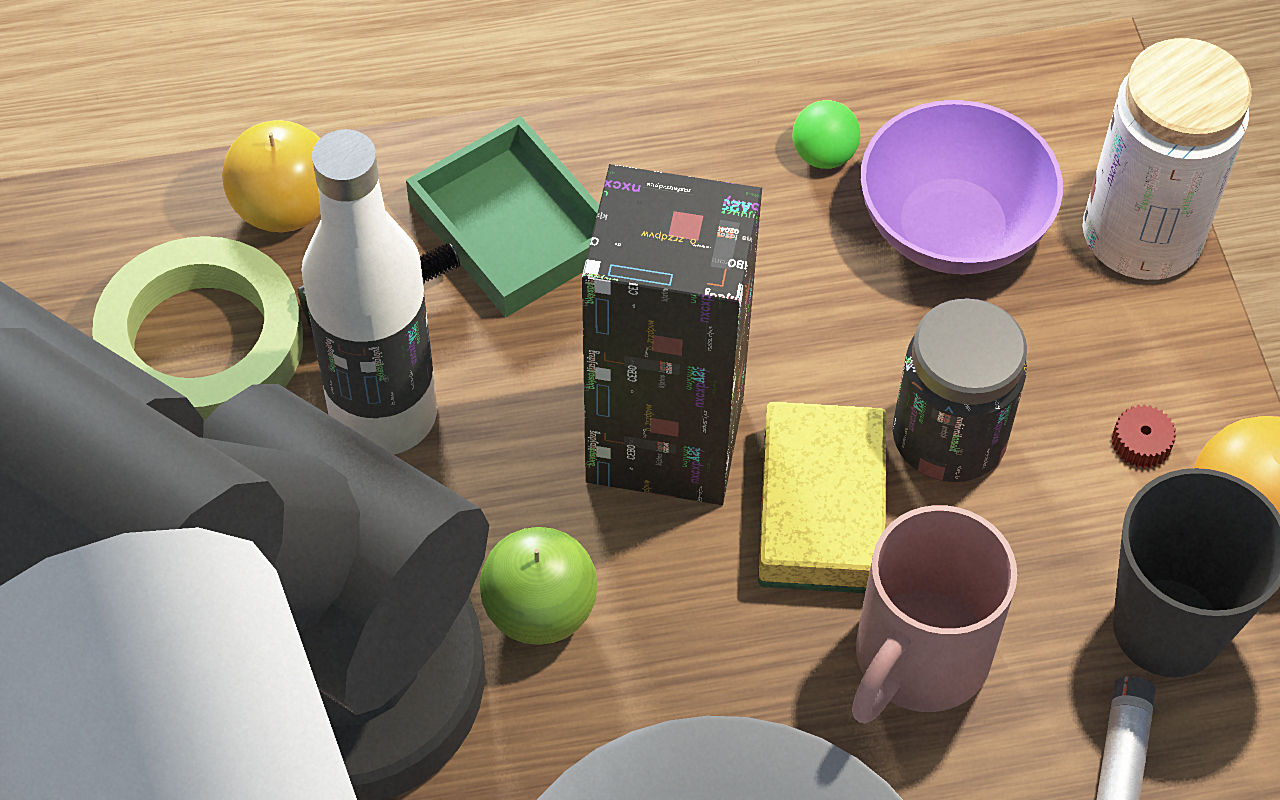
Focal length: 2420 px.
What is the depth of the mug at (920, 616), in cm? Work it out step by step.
Real size ~ 6.8 cm
Endpoints: (863, 605), (1000, 633)
Size in pixels = sqrt((1000 - 863)**2 + (633 - 605)**2) = 140 px
Depth = focal length * real size / size in pixels = 2420 * 6.8 / 140 = 117.5 cm
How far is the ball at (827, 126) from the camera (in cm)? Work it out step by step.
Real size ~ 3.9 cm
Endpoints: (827, 100), (827, 168)
Size in pixels = 168 - 100 = 68 px
Depth = focal length * real size / size in pixels = 2420 * 3.9 / 68 = 138.8 cm
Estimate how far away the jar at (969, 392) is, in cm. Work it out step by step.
Real size ~ 6.2 cm
Endpoints: (902, 374), (1017, 405)
Size in pixels = sqrt((1017 - 902)**2 + (405 - 374)**2) = 119 px
Depth = focal length * real size / size in pixels = 2420 * 6.2 / 119 = 126.1 cm
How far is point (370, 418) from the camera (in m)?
1.288
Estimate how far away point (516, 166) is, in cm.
142.2
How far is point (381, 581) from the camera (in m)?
1.059
